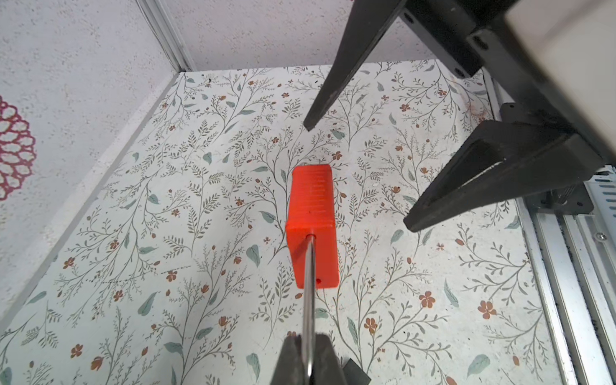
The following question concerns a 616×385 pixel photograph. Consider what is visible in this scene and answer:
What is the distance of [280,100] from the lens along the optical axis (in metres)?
0.601

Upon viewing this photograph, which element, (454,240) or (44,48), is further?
(44,48)

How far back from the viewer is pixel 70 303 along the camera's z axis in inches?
16.34

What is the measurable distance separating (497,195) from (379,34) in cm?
8.5

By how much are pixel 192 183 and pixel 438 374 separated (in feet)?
1.480

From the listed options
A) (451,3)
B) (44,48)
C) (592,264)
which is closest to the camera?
(451,3)

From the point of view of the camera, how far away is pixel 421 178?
43.5 cm

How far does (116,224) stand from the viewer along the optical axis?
0.485m

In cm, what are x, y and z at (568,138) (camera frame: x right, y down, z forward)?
(9.9, -1.9, 10.7)

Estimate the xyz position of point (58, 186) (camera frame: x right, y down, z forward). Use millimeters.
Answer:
(-465, -11, 520)

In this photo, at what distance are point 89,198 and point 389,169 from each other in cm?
55.5

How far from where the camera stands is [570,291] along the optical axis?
322mm

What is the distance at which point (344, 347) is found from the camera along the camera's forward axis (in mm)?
326

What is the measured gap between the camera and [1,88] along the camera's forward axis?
1.417 ft

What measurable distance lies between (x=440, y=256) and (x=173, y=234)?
399 mm

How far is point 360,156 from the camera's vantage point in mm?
479

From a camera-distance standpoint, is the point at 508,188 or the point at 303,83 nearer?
the point at 508,188

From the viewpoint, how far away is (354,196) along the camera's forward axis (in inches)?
17.24

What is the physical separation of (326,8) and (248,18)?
0.190 meters

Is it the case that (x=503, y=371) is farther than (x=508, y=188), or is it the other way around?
(x=503, y=371)

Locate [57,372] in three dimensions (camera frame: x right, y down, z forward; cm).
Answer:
(-32.3, 21.9, 36.2)

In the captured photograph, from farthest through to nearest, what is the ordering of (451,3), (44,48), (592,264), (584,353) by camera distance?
(44,48) > (592,264) > (584,353) > (451,3)

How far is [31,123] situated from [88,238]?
0.680ft
